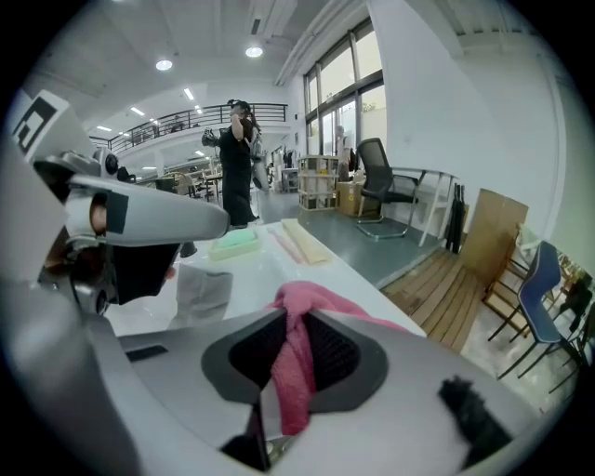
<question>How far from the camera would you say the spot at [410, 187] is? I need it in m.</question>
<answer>1.35 meters.</answer>
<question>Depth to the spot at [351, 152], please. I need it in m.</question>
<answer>2.67 meters.</answer>
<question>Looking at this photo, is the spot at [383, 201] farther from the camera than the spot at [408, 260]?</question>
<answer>Yep.</answer>
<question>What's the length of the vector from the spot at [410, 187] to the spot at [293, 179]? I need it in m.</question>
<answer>3.41 meters.</answer>
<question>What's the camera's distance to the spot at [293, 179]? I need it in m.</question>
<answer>4.13 meters.</answer>
